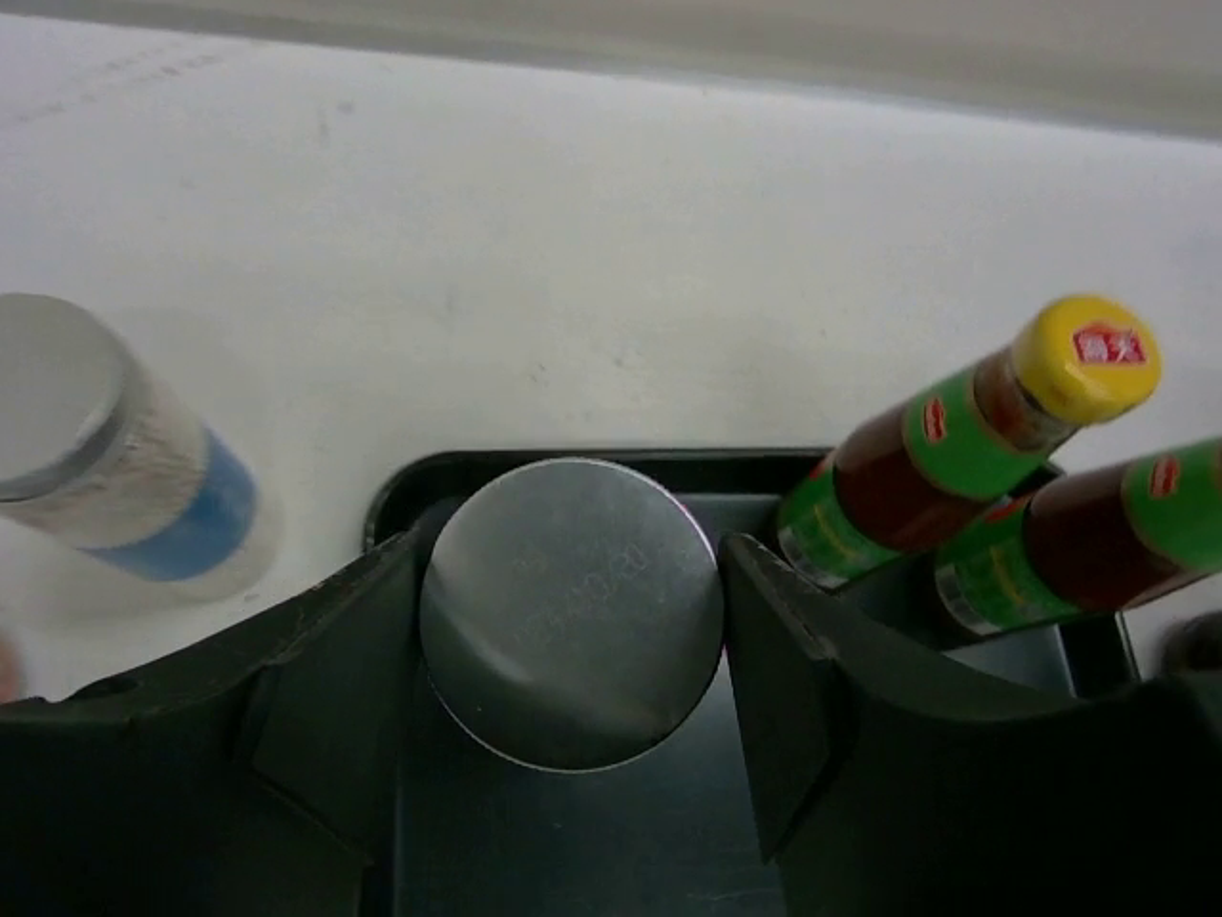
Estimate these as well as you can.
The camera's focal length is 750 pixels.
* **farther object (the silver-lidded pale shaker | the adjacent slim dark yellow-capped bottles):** adjacent slim dark yellow-capped bottles
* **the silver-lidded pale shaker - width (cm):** 5.7
